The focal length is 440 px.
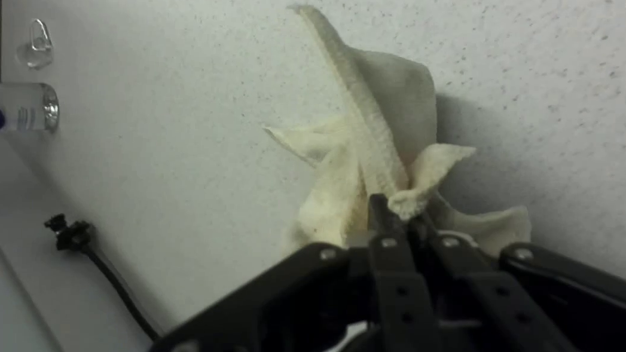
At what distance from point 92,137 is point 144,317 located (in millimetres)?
259

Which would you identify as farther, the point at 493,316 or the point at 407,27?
the point at 407,27

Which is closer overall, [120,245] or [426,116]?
[426,116]

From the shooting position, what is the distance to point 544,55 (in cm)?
23.7

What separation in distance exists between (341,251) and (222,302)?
0.037 meters

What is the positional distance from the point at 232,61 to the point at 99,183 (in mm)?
338

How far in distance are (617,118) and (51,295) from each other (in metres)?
0.631

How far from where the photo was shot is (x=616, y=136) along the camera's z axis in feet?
0.729

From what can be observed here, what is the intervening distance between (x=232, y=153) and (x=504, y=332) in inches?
14.19

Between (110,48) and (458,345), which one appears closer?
(458,345)

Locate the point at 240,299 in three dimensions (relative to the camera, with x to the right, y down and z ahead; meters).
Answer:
(-0.017, 0.029, 0.102)

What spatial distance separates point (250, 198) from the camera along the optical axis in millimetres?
415

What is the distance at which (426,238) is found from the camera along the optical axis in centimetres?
13.6

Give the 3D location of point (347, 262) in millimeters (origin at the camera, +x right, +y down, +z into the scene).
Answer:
(10, 24, 124)

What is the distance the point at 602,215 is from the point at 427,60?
0.133 meters

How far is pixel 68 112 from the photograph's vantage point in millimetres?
651

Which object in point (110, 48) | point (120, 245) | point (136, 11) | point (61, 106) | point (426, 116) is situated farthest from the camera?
point (61, 106)

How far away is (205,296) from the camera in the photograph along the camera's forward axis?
1.613 feet

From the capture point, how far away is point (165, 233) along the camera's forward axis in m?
0.526

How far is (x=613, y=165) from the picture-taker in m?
0.225

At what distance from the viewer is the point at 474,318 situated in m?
0.098

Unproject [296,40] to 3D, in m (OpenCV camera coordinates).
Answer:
(-0.013, -0.109, 0.348)

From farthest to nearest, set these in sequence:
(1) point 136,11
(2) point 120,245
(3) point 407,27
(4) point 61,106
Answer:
(4) point 61,106 > (2) point 120,245 > (1) point 136,11 > (3) point 407,27
